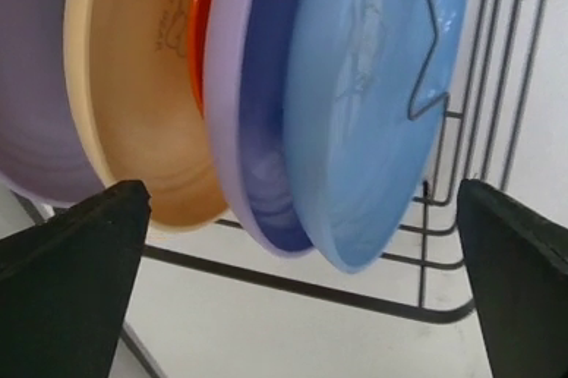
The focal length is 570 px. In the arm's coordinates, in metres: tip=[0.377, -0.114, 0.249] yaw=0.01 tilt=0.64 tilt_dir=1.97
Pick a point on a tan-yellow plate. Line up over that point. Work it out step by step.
Tan-yellow plate: pixel (141, 18)
Spot straight below the gripper: (328, 153)
Offset right in the image ~ -0.092 m
Offset up in the image ~ 0.035 m
Image right, in the arm's axes = (cos(yaw), sin(yaw)) = (cos(0.01), sin(0.01)) = (1.000, 0.010)
Image up, in the arm's axes = (-sin(yaw), cos(yaw)) = (-0.010, 1.000)
Move = offset right * image right + offset up * image up = -0.092 * (1.000, 0.010) + 0.035 * (-0.010, 1.000) = (-0.092, 0.034) m
New position = tip + move = (0.377, -0.114) + (-0.092, 0.034) = (0.285, -0.080) m
Distance to move = sqrt((-0.092)**2 + 0.034**2) = 0.098 m
Lined up already (within 0.02 m)? 0.098 >= 0.02, so no
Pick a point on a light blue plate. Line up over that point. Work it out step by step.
Light blue plate: pixel (382, 32)
Spot straight below the gripper: (328, 153)
Offset right in the image ~ -0.001 m
Offset up in the image ~ 0.024 m
Image right, in the arm's axes = (cos(yaw), sin(yaw)) = (cos(0.01), sin(0.01)) = (1.000, 0.010)
Image up, in the arm's axes = (-sin(yaw), cos(yaw)) = (-0.010, 1.000)
Move = offset right * image right + offset up * image up = -0.001 * (1.000, 0.010) + 0.024 * (-0.010, 1.000) = (-0.001, 0.024) m
New position = tip + move = (0.377, -0.114) + (-0.001, 0.024) = (0.376, -0.090) m
Distance to move = sqrt((-0.001)**2 + 0.024**2) = 0.024 m
Lined up already (within 0.02 m)? 0.024 >= 0.02, so no
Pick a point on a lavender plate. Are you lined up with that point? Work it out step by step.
Lavender plate: pixel (246, 76)
Spot straight below the gripper: (328, 153)
Offset right in the image ~ -0.027 m
Offset up in the image ~ 0.022 m
Image right, in the arm's axes = (cos(yaw), sin(yaw)) = (cos(0.01), sin(0.01)) = (1.000, 0.010)
Image up, in the arm's axes = (-sin(yaw), cos(yaw)) = (-0.010, 1.000)
Move = offset right * image right + offset up * image up = -0.027 * (1.000, 0.010) + 0.022 * (-0.010, 1.000) = (-0.027, 0.022) m
New position = tip + move = (0.377, -0.114) + (-0.027, 0.022) = (0.350, -0.092) m
Distance to move = sqrt((-0.027)**2 + 0.022**2) = 0.035 m
Lined up (within 0.02 m)? 0.035 >= 0.02, so no
